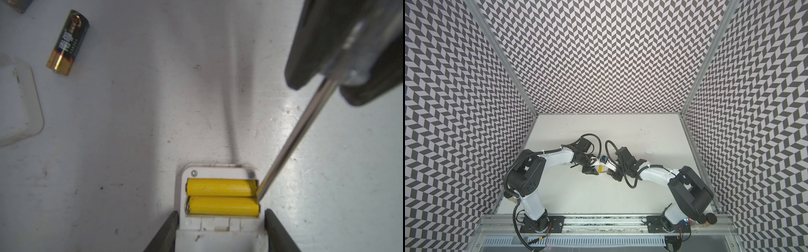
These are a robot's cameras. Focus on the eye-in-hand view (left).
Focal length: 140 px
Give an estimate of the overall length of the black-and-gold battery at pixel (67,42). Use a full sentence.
Measured end to end, the black-and-gold battery at pixel (67,42) is approximately 43 millimetres.

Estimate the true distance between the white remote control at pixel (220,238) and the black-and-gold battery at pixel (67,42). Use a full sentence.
The vector from the white remote control at pixel (220,238) to the black-and-gold battery at pixel (67,42) has a length of 161 millimetres.

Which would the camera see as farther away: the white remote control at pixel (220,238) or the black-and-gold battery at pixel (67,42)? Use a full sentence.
Given the white remote control at pixel (220,238) and the black-and-gold battery at pixel (67,42), the farther one from the lens is the black-and-gold battery.

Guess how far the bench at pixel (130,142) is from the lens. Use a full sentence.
The camera sees the bench at pixel (130,142) at a depth of 101 millimetres.

